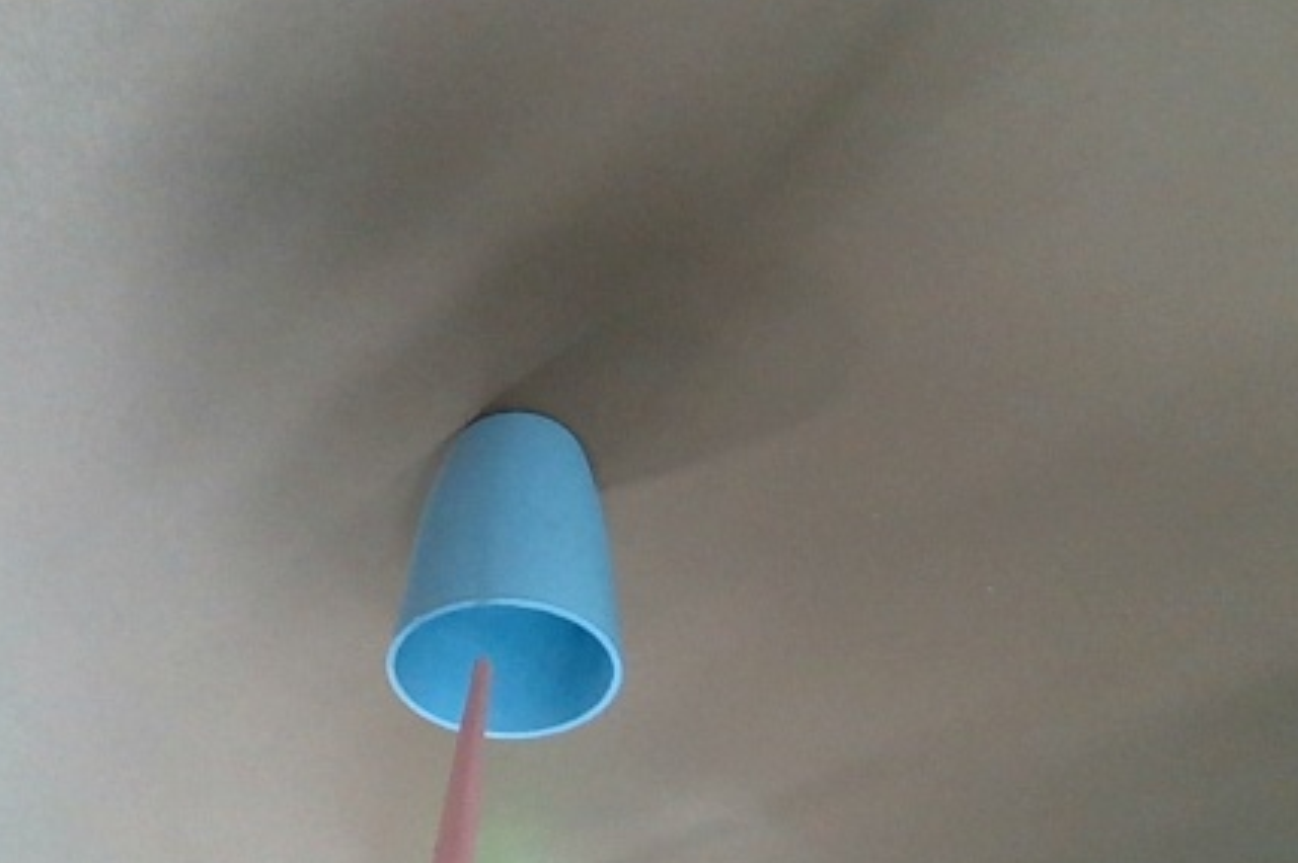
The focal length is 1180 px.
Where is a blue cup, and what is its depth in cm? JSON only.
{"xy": [515, 554], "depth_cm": 37.7}
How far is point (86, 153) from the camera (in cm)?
36.8
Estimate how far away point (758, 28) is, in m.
0.330
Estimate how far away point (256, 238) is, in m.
0.388
